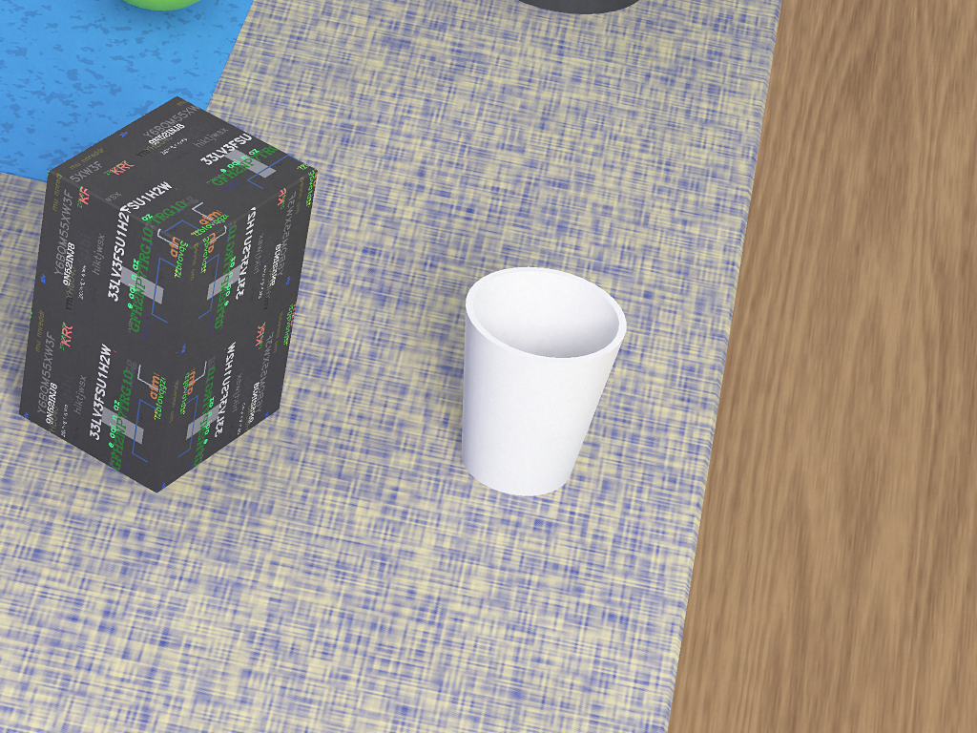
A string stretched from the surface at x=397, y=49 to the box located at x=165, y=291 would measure 0.4 m.
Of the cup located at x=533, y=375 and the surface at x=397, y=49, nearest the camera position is the cup located at x=533, y=375.
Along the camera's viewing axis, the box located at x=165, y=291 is 1.7 m out.
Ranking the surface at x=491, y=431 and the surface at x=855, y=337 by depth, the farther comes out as the surface at x=855, y=337.
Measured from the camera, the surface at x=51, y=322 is 1.8 m away.
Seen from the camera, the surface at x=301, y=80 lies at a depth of 2.1 m.
